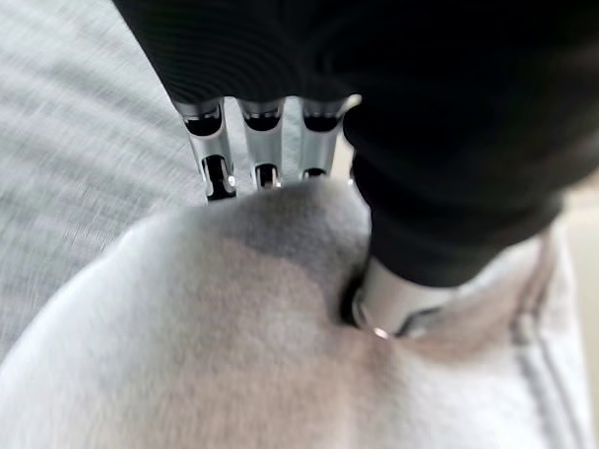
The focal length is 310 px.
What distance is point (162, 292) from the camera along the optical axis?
0.084 m

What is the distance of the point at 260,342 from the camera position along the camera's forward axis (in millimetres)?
83

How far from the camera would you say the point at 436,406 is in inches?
2.99

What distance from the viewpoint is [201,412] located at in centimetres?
7.0

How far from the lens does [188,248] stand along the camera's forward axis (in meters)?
0.093

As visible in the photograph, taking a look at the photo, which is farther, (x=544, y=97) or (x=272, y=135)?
(x=272, y=135)

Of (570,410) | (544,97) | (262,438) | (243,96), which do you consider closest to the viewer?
(544,97)

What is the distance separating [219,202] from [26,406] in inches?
2.72

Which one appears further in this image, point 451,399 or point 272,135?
point 272,135

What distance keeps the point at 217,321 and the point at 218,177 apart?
0.094 m

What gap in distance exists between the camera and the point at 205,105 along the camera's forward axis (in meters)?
0.105

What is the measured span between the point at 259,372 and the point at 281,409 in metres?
0.010

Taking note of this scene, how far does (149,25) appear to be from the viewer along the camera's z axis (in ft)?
0.221

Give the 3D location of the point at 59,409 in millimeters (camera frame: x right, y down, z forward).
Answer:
(-51, 40, 66)

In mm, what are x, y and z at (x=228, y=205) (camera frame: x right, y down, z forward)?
(-24, -6, 104)

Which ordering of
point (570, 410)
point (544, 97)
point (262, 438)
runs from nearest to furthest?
point (544, 97)
point (262, 438)
point (570, 410)

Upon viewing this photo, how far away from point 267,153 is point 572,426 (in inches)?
7.10

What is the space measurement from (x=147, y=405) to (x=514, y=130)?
0.088 meters

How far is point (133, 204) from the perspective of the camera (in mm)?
371

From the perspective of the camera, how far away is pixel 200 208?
0.104 m

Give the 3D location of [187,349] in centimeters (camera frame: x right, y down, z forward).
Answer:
(-2.9, 3.2, 7.9)

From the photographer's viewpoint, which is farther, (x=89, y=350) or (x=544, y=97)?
(x=89, y=350)

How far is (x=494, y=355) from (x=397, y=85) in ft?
0.354
